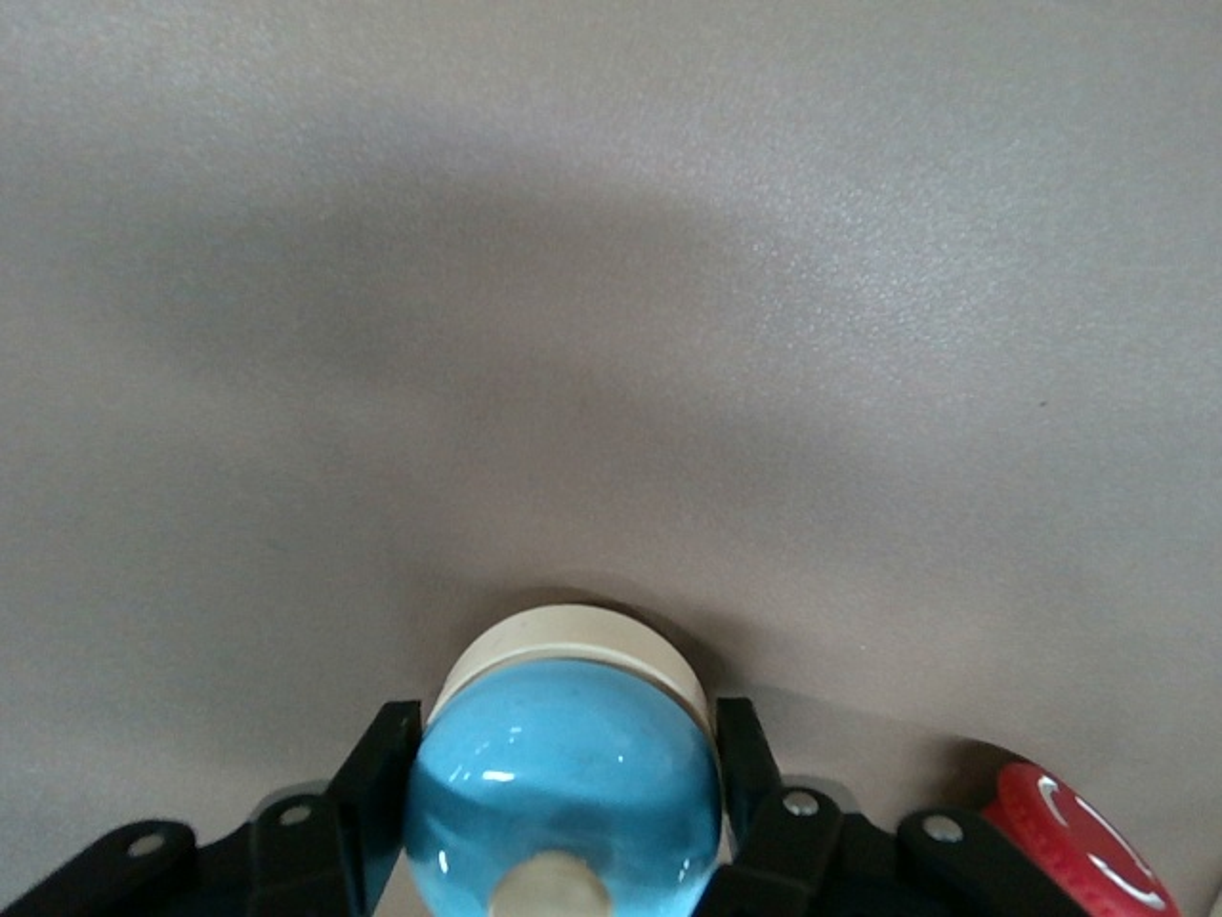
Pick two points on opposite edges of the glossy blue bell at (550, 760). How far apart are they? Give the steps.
Physical size ≈ 5.5 cm
Edges: (415, 760), (718, 760)
Size in pixels = 718 - 415 = 303 px
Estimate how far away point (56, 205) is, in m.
0.14
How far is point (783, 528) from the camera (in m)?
0.15
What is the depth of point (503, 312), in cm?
13.9
